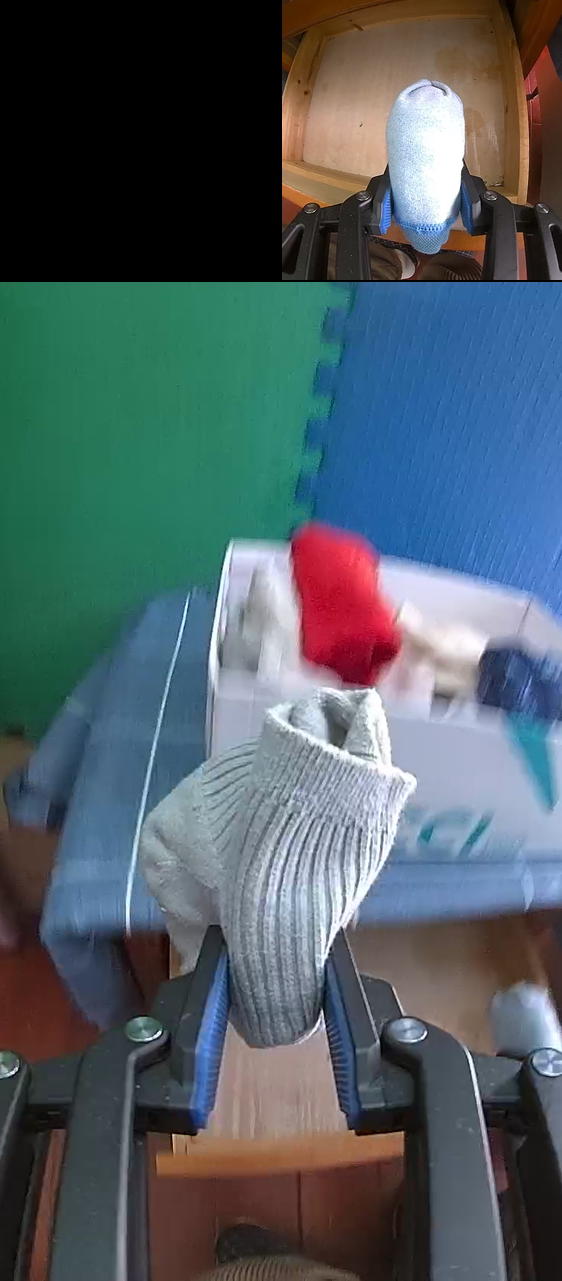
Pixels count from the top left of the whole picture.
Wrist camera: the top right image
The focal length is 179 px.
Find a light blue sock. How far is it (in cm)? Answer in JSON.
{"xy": [426, 151], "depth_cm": 8.3}
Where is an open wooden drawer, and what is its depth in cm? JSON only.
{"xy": [293, 105], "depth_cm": 25.7}
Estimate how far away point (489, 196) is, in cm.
7.7
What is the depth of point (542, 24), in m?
0.134
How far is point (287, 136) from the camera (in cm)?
24.2
